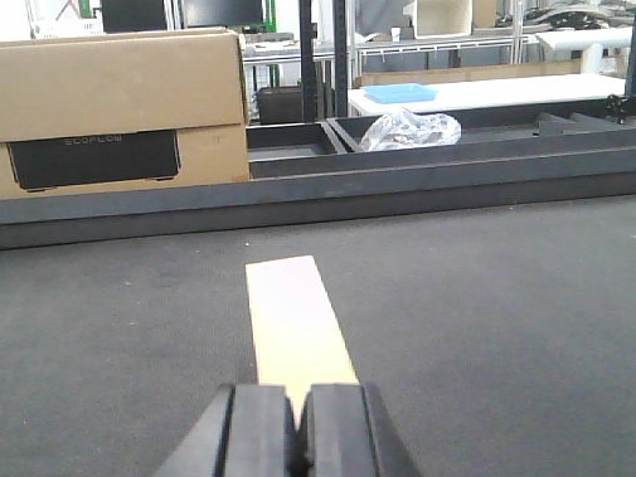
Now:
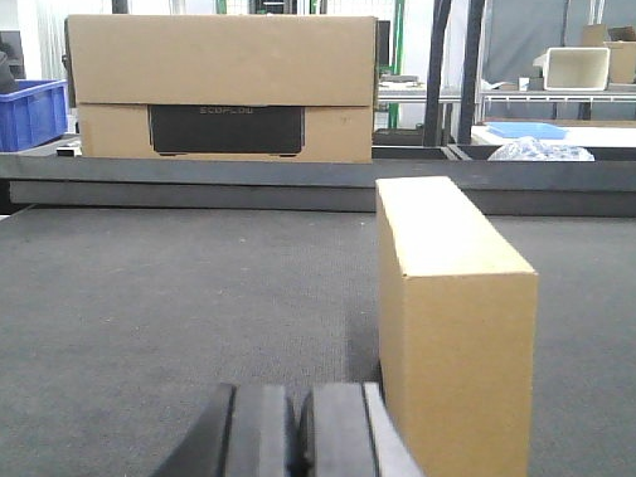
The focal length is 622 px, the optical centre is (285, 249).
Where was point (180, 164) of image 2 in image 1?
[52, 201]
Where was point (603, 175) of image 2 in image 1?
[462, 171]
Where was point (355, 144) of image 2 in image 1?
[232, 160]
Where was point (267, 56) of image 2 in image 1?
[129, 82]
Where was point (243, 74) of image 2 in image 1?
[107, 103]
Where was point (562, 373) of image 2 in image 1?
[431, 413]
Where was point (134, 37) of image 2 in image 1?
out of view
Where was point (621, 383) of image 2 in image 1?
[481, 417]
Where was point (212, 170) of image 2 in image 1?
[87, 204]
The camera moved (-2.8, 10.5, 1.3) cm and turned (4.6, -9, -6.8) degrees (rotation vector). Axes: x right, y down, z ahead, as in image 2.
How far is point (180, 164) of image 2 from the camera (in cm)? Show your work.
In image 1: (52, 201)
Lens distortion: small
Without the rotation = (52, 201) rotated by (-4.6, 9, 6.8) degrees = (163, 232)
Shift in y = 232 − 164 = 68 px
Pixels from centre = 232 − 249 = -17 px
Depth = (focal length × move down − pixels from centre × move ahead) / shift = (622 × 10.5 − (-17) × 1.3) / 68 = (6531 − (-22.1)) / 68 = 6553.1 / 68 = 96.4 cm
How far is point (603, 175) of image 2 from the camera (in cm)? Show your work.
In image 1: (462, 171)
Lens distortion: small
Without the rotation = (462, 171) rotated by (-4.6, 9, 6.8) degrees = (578, 247)
Shift in y = 247 − 175 = 72 px
Pixels from centre = 247 − 249 = -2 px
Depth = (focal length × move down − pixels from centre × move ahead) / shift = (622 × 10.5 − (-2) × 1.3) / 72 = (6531 − (-2.6)) / 72 = 6533.6 / 72 = 90.7 cm
